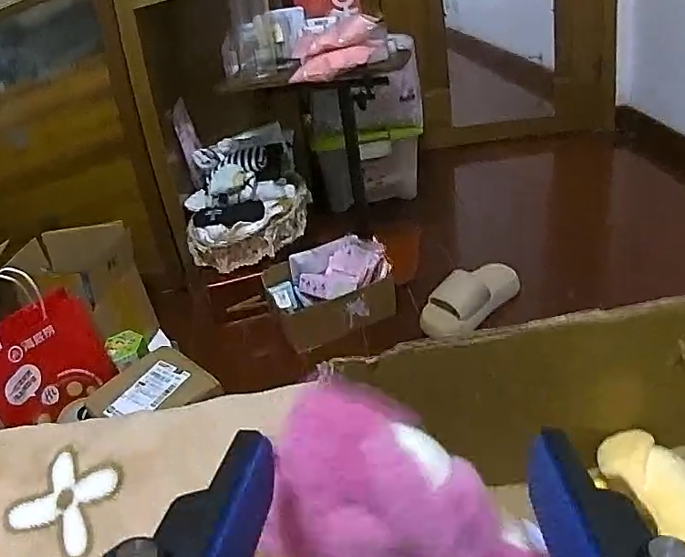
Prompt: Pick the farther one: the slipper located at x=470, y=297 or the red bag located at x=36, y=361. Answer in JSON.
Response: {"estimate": "slipper"}

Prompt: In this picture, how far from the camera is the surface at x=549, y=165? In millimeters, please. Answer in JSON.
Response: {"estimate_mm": 1765}

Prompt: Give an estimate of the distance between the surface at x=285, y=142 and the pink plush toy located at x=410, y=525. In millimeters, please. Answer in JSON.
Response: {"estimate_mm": 1387}

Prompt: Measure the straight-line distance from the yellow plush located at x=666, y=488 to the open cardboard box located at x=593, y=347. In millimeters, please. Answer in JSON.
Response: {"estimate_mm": 72}

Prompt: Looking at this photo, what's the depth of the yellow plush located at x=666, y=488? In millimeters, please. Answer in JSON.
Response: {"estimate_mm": 198}

